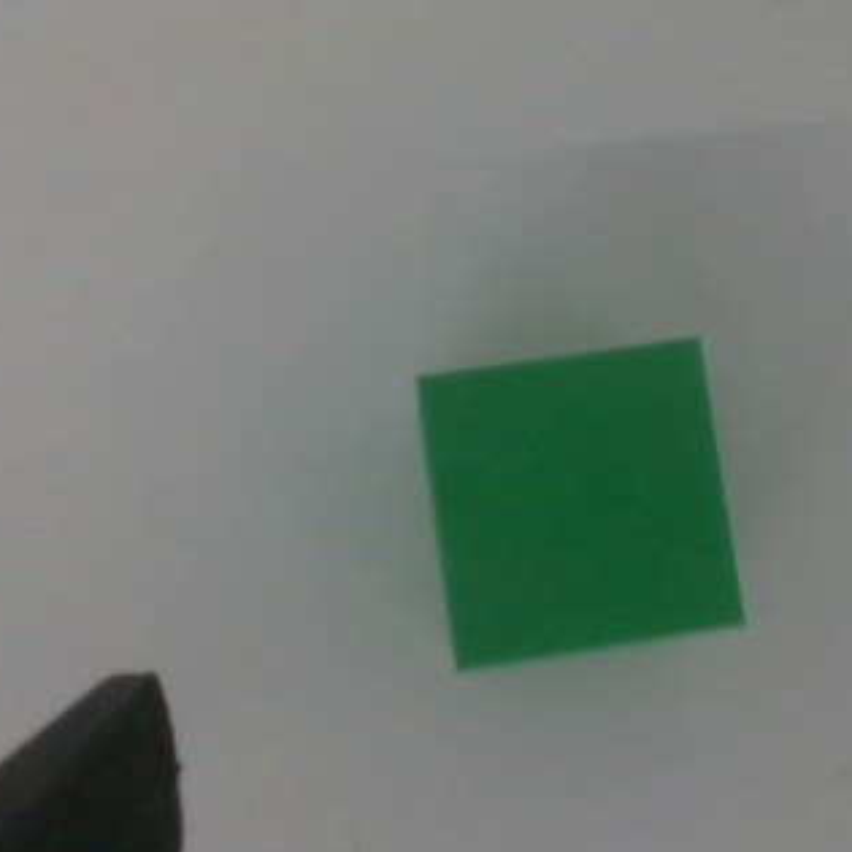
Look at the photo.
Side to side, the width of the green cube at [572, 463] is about 4.8 cm.
